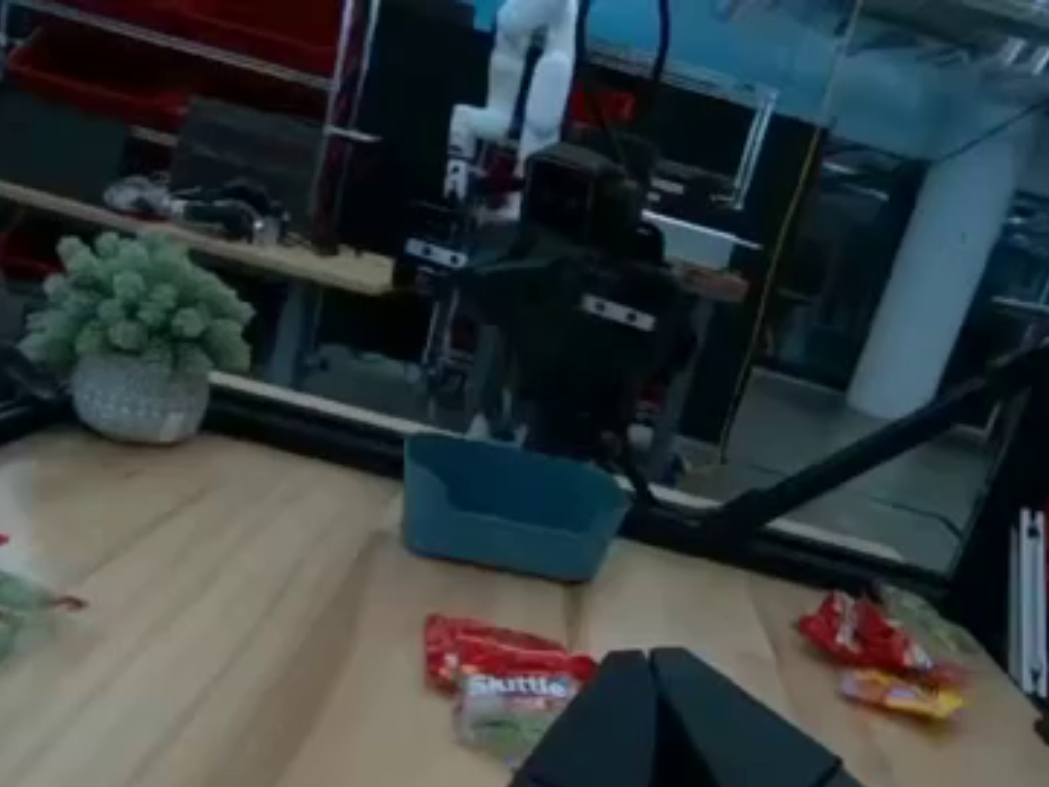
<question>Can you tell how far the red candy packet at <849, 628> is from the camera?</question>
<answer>Roughly 64.0 centimeters from the viewpoint.</answer>
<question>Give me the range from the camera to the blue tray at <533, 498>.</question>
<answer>68.1 centimeters or so.</answer>
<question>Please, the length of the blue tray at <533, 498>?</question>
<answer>It's 14.1 centimeters long.</answer>
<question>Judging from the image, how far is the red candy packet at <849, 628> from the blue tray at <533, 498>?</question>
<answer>Just about 23.8 centimeters.</answer>
